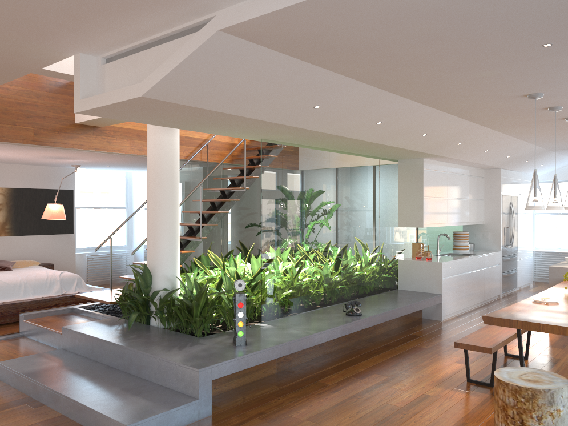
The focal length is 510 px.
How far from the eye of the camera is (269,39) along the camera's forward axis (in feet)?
9.66

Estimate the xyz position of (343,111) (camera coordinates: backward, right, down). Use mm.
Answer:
(-4412, 523, -888)

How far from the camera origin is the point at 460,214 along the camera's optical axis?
26.9ft

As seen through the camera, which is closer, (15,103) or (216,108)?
(216,108)

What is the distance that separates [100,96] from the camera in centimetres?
360

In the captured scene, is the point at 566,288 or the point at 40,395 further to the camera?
the point at 566,288

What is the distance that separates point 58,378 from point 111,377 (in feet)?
1.41

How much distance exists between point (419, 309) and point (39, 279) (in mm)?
5400

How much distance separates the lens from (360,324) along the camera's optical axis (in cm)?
537

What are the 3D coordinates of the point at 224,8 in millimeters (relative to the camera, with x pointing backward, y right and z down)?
(-2949, -345, -1191)

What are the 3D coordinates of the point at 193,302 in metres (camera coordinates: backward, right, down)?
(-4.56, -0.82, 0.81)

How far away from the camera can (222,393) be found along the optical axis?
422 centimetres

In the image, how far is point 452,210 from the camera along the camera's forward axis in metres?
7.95

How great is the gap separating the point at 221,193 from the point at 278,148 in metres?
2.15

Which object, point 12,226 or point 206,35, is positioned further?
point 12,226

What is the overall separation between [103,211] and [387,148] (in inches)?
267

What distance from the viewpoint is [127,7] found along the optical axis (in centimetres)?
294

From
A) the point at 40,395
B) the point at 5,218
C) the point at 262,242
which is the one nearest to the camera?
the point at 40,395

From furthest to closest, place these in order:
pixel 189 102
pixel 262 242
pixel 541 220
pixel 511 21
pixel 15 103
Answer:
pixel 541 220 → pixel 15 103 → pixel 262 242 → pixel 189 102 → pixel 511 21

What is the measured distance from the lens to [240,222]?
8.38 metres

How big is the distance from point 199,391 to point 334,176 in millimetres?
3295

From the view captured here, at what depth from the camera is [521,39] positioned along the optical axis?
2952 millimetres

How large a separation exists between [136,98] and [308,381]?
281cm
